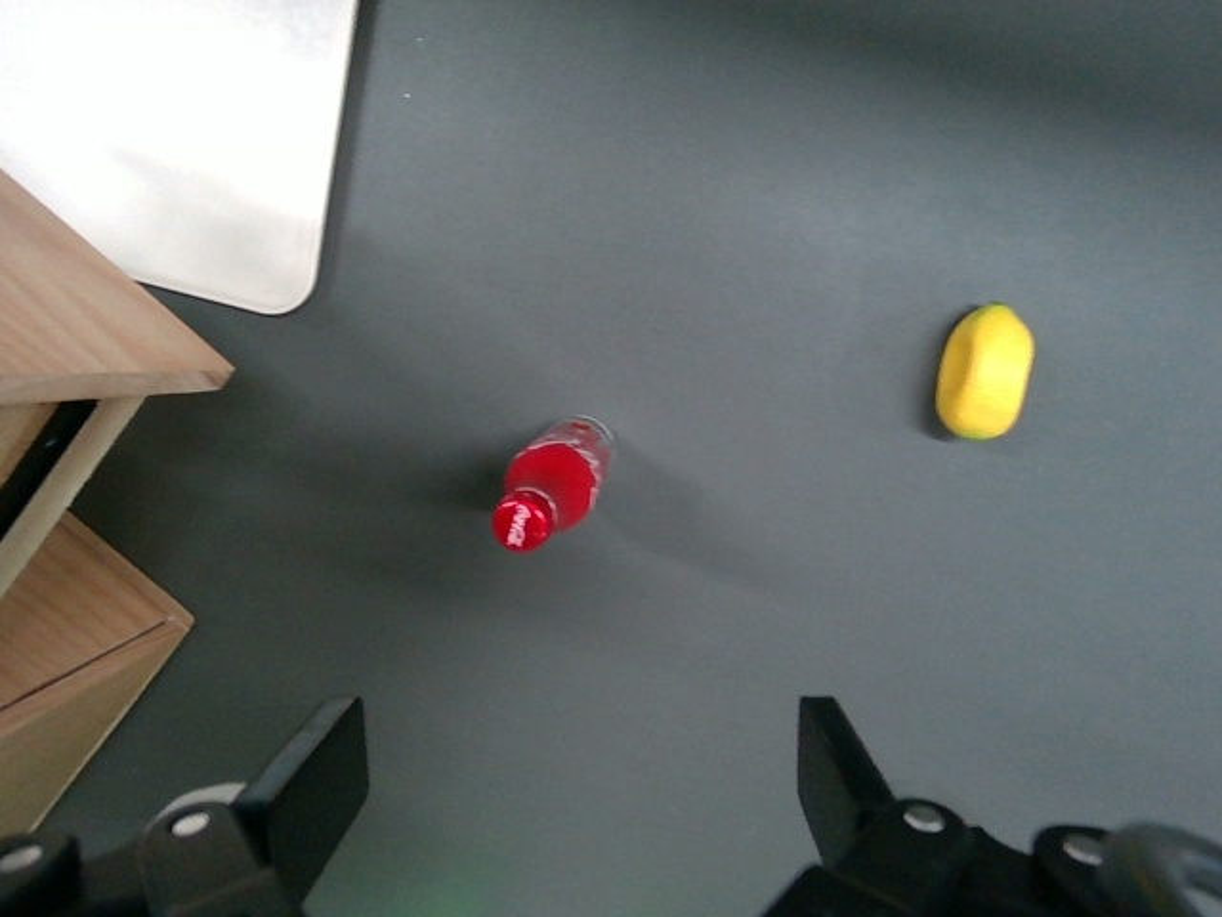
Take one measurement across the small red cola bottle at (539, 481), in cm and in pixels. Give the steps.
Physical size ≈ 5.2 cm
Edges: (506, 471), (595, 500)
Size in the image = √((595 - 506)² + (500 - 471)²) = 94 px
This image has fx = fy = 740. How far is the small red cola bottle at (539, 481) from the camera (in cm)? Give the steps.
Distance = focal length · physical size / size in the image = 740 · 5.2 / 94 = 40.9 cm
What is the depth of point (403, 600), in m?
0.570
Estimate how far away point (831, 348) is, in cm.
50.1
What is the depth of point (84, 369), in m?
0.283
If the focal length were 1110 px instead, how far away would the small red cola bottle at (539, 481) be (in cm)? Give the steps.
Distance = focal length · physical size / size in the image = 1110 · 5.2 / 94 = 61.4 cm
